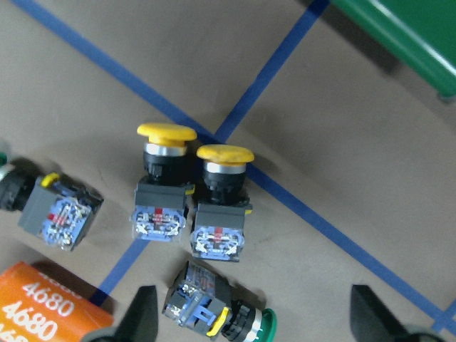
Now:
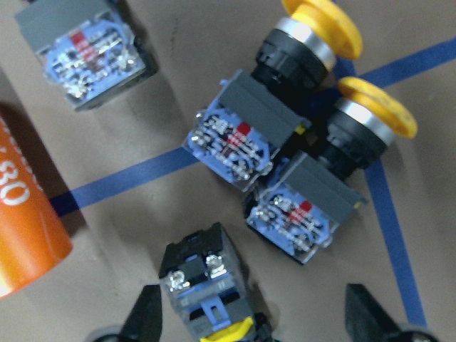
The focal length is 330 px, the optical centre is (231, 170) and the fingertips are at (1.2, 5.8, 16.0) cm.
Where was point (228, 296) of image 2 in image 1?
[205, 302]
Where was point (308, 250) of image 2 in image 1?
[236, 252]
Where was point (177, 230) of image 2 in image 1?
[167, 278]
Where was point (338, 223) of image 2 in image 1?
[241, 229]
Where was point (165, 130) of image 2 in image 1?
[127, 227]
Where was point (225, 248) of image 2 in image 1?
[191, 276]
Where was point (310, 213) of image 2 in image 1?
[223, 232]
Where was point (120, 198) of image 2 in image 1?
[126, 276]
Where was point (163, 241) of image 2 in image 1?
[163, 289]
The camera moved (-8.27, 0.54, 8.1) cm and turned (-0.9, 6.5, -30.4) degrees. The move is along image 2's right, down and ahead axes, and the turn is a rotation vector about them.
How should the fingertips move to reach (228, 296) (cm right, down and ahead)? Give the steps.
Same point in image 1: (205, 302)
Lens distortion: small
Without the rotation = (205, 302) rotated by (0.9, -6.5, 30.4) degrees = (105, 258)
Shift in x = 105 - 228 = -123 px
Pixels from centre = 105 - 231 = -126 px
Depth = (focal length * move right - pixels from centre * move ahead) / shift = (330 * (-8.27) - (-126) * 8.1) / (-123) = (-2729.1 - (-1020.6)) / (-123) = -1708.5 / (-123) = 13.9 cm
Right of the camera = (x - centre x) * depth / focal length = (228 - 231) * 13.9 / 330 = -0.1 cm
Down from the camera = (y - centre y) * depth / focal length = (296 - 170) * 13.9 / 330 = 5.3 cm
Offset = (right, down, depth) - fingertips = (-0.1, 5.3, 13.9) - (1.2, 5.8, 16.0) = (-1.3, -0.5, -2.1) cm
If I closed now, would that point be between the fingertips? yes
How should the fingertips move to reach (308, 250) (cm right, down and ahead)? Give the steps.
Same point in image 1: (236, 252)
Lens distortion: small
Without the rotation = (236, 252) rotated by (0.9, -6.5, 30.4) degrees = (159, 229)
Shift in x = 159 - 308 = -149 px
Pixels from centre = 159 - 231 = -72 px
Depth = (focal length * move right - pixels from centre * move ahead) / shift = (330 * (-8.27) - (-72) * 8.1) / (-149) = (-2729.1 - (-583.2)) / (-149) = -2145.9 / (-149) = 14.4 cm
Right of the camera = (x - centre x) * depth / focal length = (308 - 231) * 14.4 / 330 = 3.4 cm
Down from the camera = (y - centre y) * depth / focal length = (250 - 170) * 14.4 / 330 = 3.5 cm
Offset = (right, down, depth) - fingertips = (3.4, 3.5, 14.4) - (1.2, 5.8, 16.0) = (2.2, -2.3, -1.6) cm
If I closed now, would that point be between the fingertips? no
